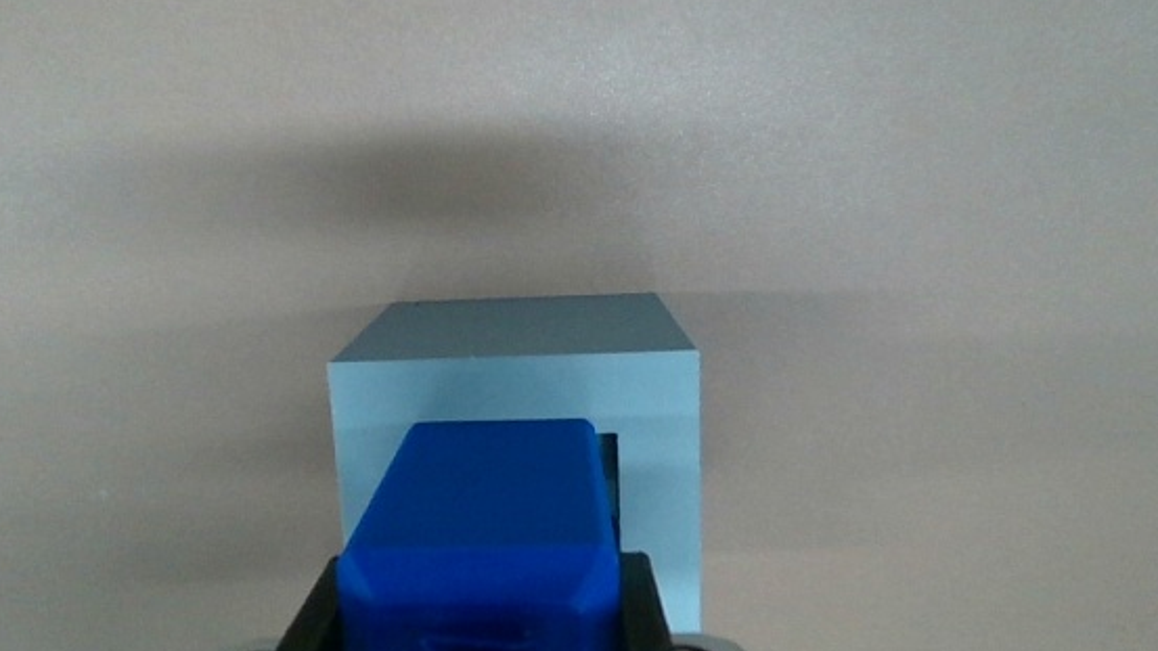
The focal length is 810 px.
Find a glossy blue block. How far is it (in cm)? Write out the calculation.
Location: (478, 572)
Opposite edges: (345, 613), (619, 606)
Apparent size = sqrt((619 - 345)^2 + (613 - 606)^2) = 274 px
Actual size: about 4.3 cm
Distance from the camera = focal length * actual size / apparent size = 810 * 4.3 / 274 = 12.7 cm
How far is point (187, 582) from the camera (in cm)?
28.8
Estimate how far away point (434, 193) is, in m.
0.266
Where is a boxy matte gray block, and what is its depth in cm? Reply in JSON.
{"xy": [608, 358], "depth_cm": 19.4}
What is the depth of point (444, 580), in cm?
12.8
